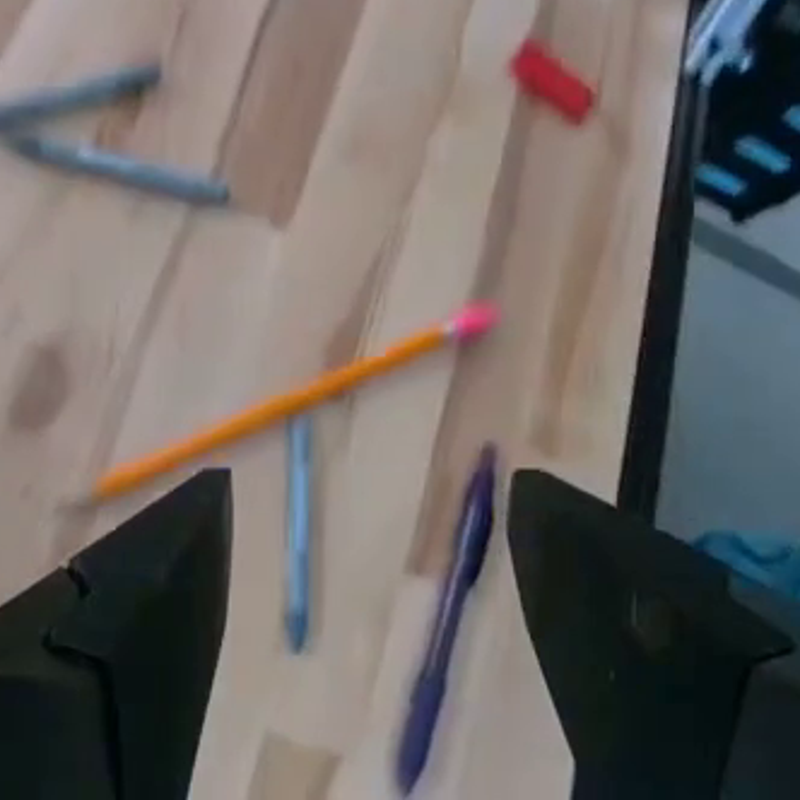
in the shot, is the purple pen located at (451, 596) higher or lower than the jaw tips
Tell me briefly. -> The purple pen located at (451, 596) is lower in the shot.
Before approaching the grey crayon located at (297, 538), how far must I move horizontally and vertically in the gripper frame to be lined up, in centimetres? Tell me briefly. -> Move 1.7 cm left and 10.4 cm down.
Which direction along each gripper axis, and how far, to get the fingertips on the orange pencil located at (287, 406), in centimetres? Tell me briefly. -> You'd move 2.1 cm left, 6.1 cm down and 18.8 cm forward.
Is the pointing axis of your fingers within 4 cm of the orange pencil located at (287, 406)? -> Nope
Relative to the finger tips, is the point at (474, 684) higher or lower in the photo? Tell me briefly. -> The point at (474, 684) is lower in the photo.
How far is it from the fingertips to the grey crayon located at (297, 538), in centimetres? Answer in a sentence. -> The straight-line distance between the gripper tips and the grey crayon located at (297, 538) is 19.2 cm.
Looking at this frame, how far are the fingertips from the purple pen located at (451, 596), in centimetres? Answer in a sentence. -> The separation between the fingertips and the purple pen located at (451, 596) measures 22.0 cm.
